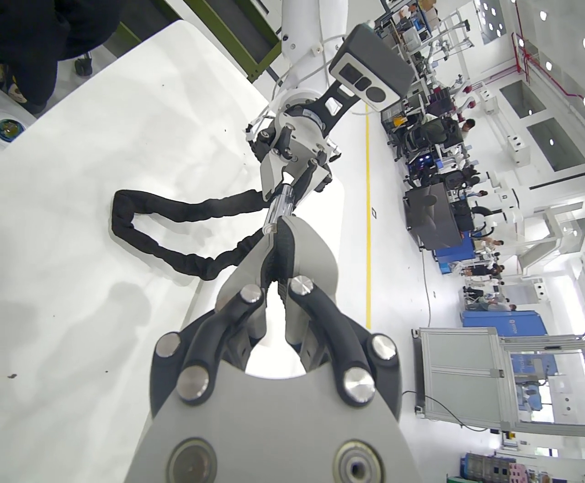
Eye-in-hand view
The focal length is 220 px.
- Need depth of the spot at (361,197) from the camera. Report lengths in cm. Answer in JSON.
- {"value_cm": 259.9}
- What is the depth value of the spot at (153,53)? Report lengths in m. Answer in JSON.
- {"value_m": 0.359}
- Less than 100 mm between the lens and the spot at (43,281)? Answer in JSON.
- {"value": false}
